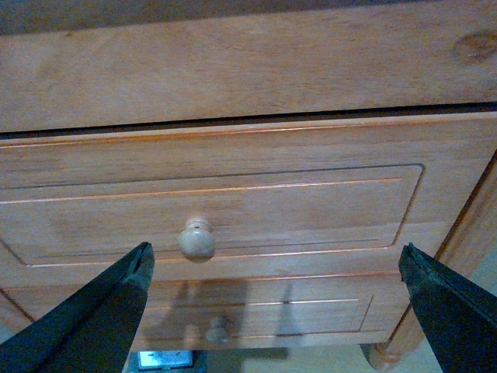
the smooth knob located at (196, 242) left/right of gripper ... Left
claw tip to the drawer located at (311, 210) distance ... 4.1 inches
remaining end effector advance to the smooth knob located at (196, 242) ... 3.0 inches
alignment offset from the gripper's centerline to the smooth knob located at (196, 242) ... Left by 1.6 inches and down by 2.2 inches
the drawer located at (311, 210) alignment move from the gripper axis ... Right by 1.3 inches and down by 1.7 inches
